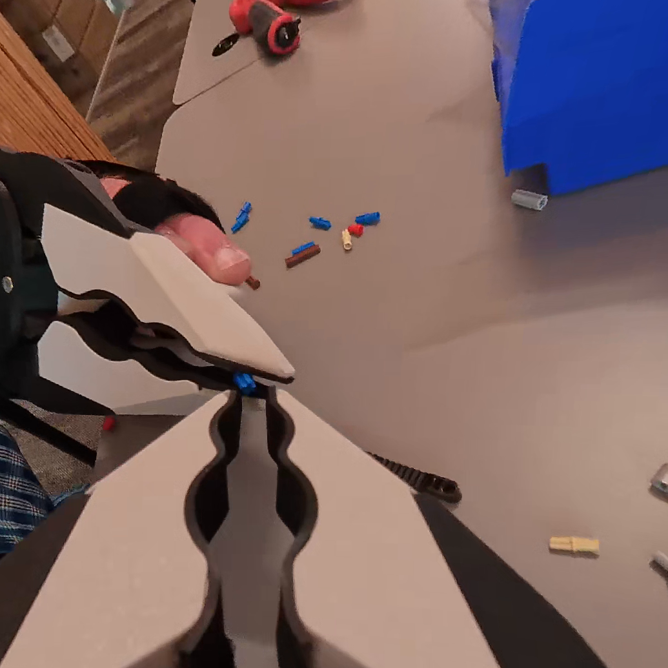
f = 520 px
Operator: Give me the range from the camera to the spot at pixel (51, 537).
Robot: 7.3 cm
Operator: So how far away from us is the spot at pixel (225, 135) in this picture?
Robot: 51.0 cm
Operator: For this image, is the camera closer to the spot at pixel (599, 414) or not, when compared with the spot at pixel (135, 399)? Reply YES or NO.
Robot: NO
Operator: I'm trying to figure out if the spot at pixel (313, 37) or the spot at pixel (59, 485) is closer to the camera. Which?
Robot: the spot at pixel (313, 37)
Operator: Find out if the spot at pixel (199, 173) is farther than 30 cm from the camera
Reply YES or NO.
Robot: YES
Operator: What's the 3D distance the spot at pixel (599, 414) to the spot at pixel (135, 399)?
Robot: 18.4 cm
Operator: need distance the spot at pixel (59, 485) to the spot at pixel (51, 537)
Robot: 162.4 cm
